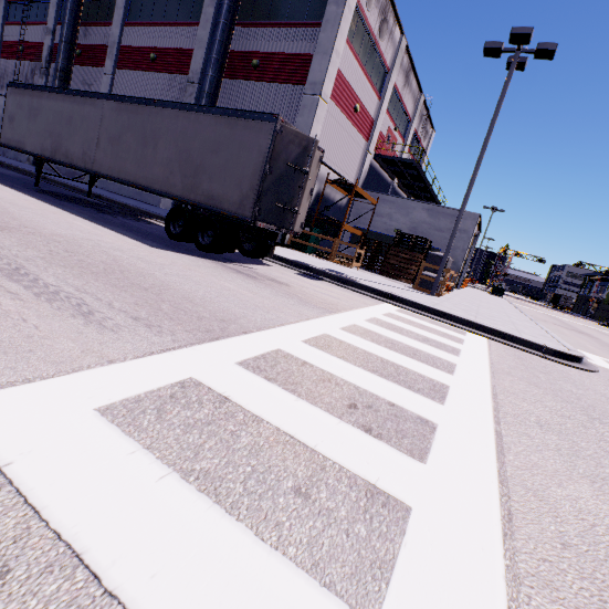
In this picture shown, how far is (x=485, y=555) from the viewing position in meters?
2.02

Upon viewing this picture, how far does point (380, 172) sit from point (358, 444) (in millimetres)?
28072

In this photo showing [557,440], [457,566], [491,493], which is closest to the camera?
[457,566]

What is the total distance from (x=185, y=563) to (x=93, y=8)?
113 feet

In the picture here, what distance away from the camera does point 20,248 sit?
520cm

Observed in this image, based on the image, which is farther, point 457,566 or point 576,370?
point 576,370

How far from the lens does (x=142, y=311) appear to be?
4.12m

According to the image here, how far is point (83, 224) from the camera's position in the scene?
880cm

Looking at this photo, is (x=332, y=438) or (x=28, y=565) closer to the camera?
(x=28, y=565)

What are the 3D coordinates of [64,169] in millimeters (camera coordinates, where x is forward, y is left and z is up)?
(26077, 18041, 10179)

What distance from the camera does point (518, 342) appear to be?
965cm

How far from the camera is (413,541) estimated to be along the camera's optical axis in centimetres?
197

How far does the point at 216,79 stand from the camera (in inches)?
684

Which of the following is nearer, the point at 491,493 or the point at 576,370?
the point at 491,493

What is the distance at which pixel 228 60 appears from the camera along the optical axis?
1893cm

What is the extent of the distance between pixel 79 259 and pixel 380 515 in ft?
18.4

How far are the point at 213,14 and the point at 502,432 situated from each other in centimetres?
2424

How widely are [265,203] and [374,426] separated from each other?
7.51m

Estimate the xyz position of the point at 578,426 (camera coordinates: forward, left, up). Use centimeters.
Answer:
(465, -353, -156)

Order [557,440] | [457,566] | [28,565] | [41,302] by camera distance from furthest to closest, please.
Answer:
[557,440] > [41,302] > [457,566] > [28,565]

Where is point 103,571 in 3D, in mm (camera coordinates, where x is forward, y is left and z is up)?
(1370, 754, -999)

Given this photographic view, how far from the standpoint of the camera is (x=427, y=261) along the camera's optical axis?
54.4 ft

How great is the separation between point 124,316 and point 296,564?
10.1 ft
